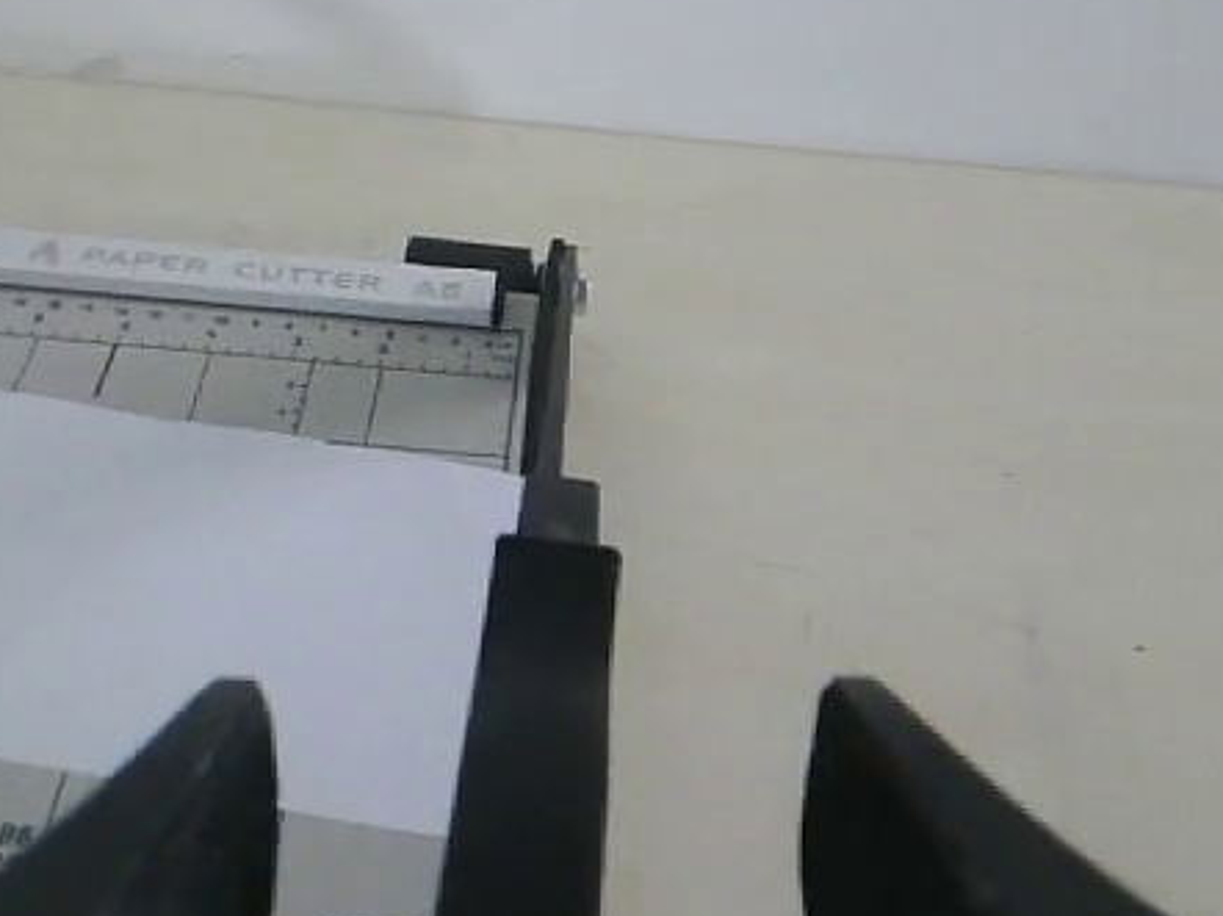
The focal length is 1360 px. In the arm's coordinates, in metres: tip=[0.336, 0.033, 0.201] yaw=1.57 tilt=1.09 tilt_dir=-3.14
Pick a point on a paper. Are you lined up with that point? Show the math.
Paper: at (53, 565)
Where the gripper would land, going straight down: below the picture
Offset right in the picture ≈ -0.122 m
Offset up in the picture ≈ 0.147 m
Picture right, in the arm's axes = (cos(yaw), sin(yaw)) = (cos(1.57), sin(1.57)) = (0.001, 1.000)
Picture up, in the arm's axes = (-sin(yaw), cos(yaw)) = (-1.000, 0.001)
Move = offset right × picture right + offset up × picture up = -0.122 × (0.001, 1.000) + 0.147 × (-1.000, 0.001) = (-0.147, -0.122) m
Target = tip + move = (0.336, 0.033) + (-0.147, -0.122) = (0.189, -0.089) m
Distance to move = √((-0.147)² + (-0.122)²) = 0.191 m
Lined up (within 0.02 m)? 0.191 ≥ 0.02, so no
